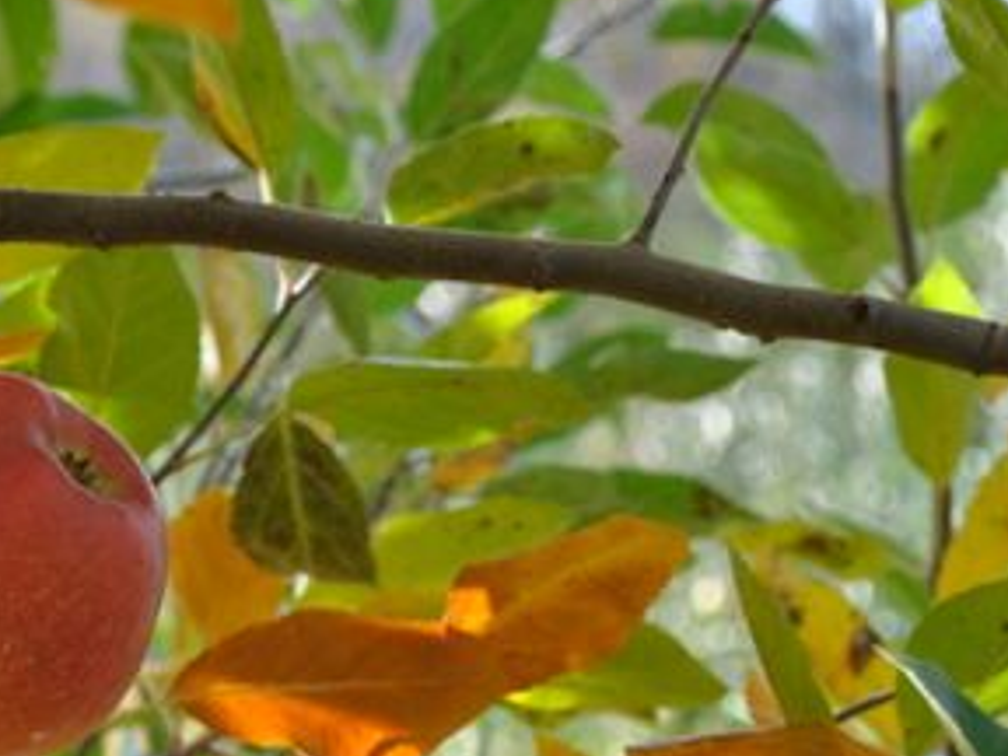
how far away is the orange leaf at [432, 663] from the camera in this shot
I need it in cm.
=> 87.7 centimeters or so.
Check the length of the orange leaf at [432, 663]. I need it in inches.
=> That's around 3.9 inches.
